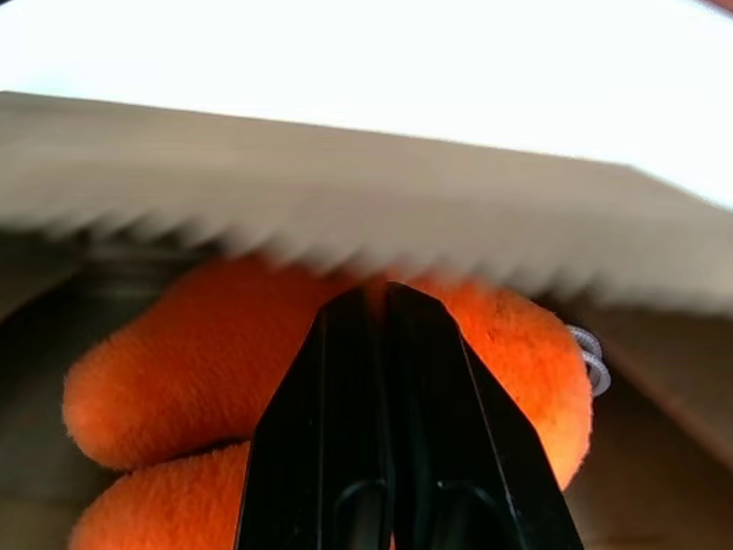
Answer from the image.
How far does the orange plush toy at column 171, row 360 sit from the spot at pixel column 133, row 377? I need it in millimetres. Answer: 7 mm
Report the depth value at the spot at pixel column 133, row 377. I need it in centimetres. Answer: 9.9 cm
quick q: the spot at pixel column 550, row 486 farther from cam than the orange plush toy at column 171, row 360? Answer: no
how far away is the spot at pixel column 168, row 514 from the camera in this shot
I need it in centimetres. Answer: 8.5 cm
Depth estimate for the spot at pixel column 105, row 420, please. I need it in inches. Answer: 3.8 in
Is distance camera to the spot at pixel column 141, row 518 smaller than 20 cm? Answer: yes
